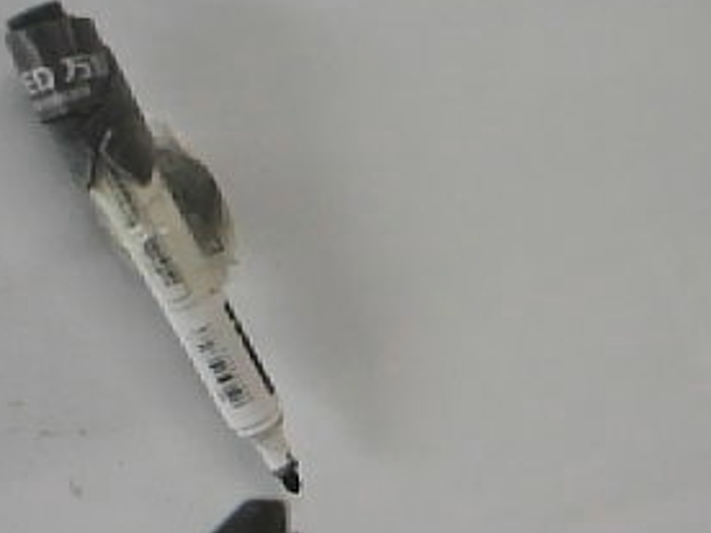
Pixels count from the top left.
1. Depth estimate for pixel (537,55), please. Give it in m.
Roughly 0.330 metres from the viewpoint.
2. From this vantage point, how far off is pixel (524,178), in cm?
I'd say 33.9 centimetres.
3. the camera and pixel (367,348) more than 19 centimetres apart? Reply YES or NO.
YES
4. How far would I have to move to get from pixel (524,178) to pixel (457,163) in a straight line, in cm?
They're about 1.9 centimetres apart.
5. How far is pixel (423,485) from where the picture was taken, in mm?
Roughly 361 millimetres from the viewpoint.
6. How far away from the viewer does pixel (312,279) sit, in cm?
Somewhere near 34.1 centimetres.
